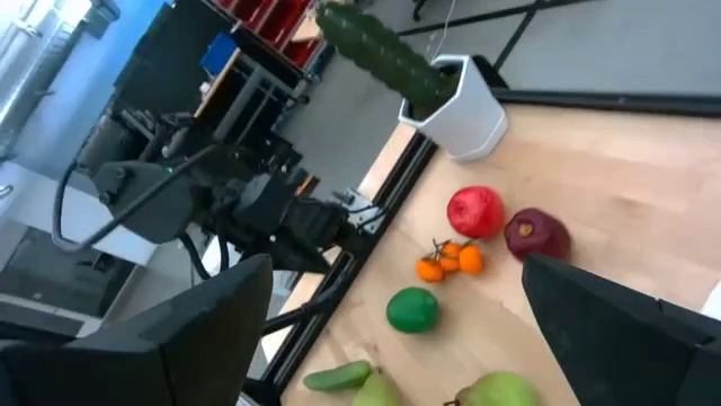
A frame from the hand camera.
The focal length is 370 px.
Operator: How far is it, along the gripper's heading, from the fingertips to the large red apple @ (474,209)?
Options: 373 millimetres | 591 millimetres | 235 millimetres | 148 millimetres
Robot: 373 millimetres
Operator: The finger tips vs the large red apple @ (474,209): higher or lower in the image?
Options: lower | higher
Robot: lower
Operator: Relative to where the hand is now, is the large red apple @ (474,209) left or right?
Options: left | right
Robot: right
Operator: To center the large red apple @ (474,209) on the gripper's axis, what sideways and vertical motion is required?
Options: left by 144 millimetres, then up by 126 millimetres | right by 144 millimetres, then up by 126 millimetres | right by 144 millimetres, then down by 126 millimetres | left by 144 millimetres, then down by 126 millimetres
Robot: right by 144 millimetres, then down by 126 millimetres
